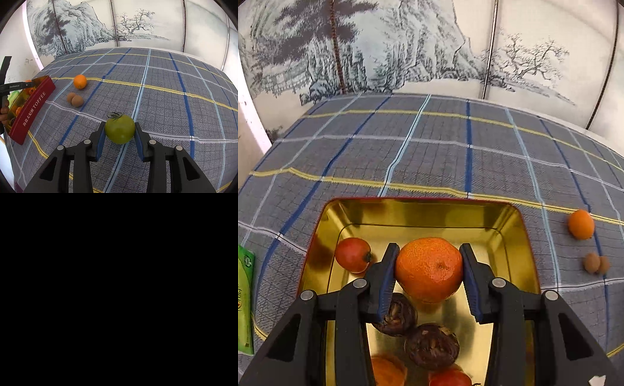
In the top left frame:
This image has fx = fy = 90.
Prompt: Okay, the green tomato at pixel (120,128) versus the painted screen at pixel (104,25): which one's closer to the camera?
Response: The green tomato.

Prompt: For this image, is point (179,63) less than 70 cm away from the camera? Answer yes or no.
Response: Yes.

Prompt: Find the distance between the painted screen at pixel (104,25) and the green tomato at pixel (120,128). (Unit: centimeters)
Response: 71.2 cm.

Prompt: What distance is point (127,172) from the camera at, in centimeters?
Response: 9.2 cm.

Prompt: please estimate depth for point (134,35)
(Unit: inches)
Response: 20.4 in.

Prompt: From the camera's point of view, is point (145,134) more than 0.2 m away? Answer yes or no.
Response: No.

